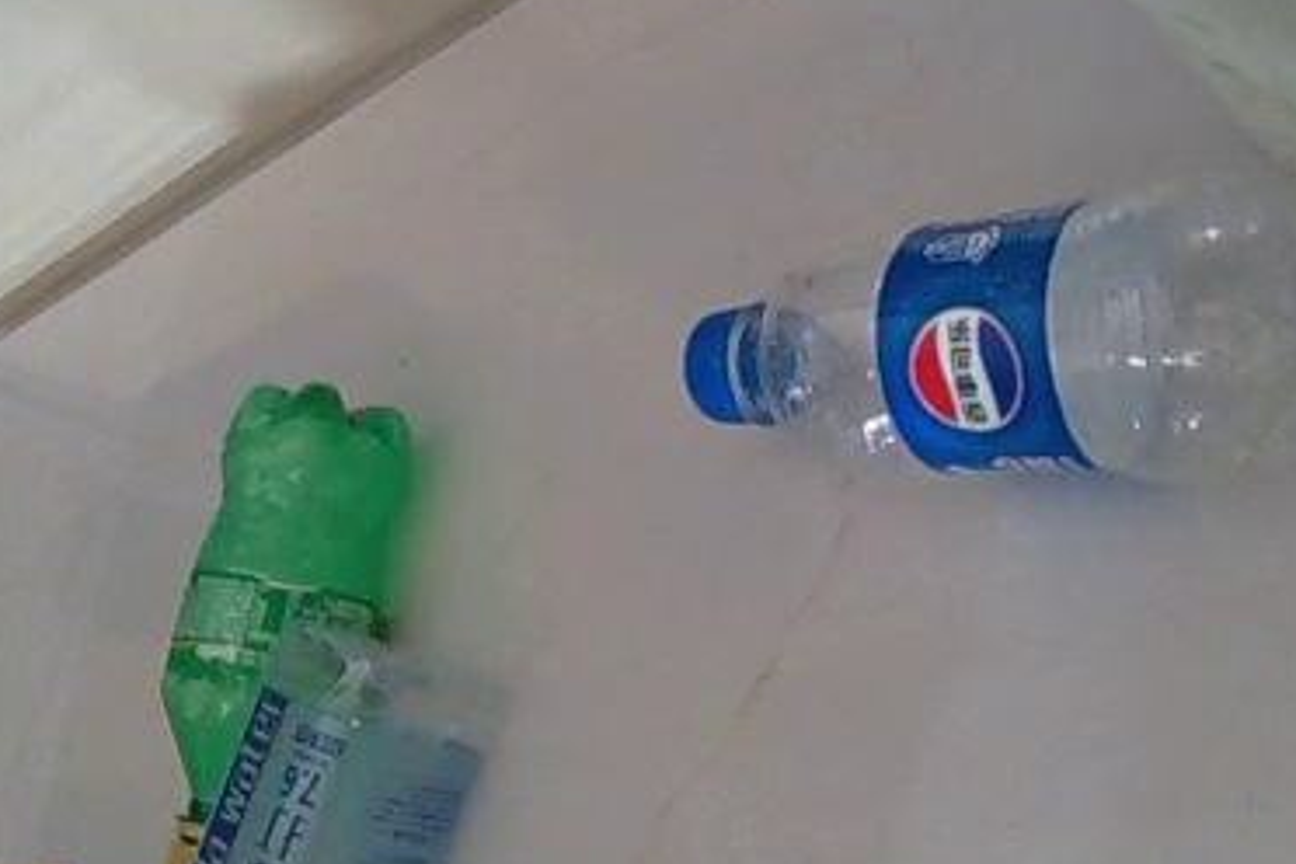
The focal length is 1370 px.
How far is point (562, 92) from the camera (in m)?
0.509
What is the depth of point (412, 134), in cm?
56.5
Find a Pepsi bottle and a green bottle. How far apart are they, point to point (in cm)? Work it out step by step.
Pepsi bottle: pixel (1147, 336), depth ≈ 26.4 cm
Green bottle: pixel (294, 552), depth ≈ 43.0 cm
Gap in the image plane ≈ 22.6 cm
Depth gap = 43.0 - 26.4 = 16.6 cm
Distance = √(gap in the image plane² + depth gap²) = √(22.6² + 16.6²) = 28.0 cm
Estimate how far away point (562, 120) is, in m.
0.502
